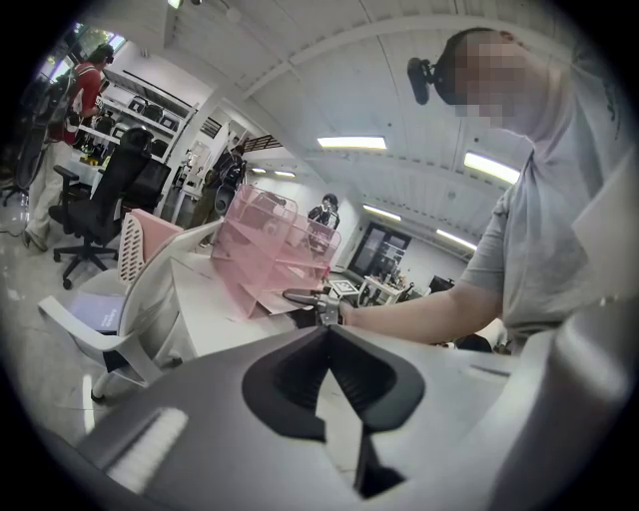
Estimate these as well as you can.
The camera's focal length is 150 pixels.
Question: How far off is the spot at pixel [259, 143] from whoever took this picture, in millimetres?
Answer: roughly 5613 millimetres

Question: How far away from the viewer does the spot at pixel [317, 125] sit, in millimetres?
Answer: roughly 2357 millimetres

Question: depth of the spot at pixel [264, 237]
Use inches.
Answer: roughly 13.0 inches

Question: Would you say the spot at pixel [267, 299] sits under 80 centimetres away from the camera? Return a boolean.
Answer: true

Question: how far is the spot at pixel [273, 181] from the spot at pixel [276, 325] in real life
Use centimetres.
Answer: roughly 640.6 centimetres

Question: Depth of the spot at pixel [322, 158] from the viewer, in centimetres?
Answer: roughly 320.0 centimetres

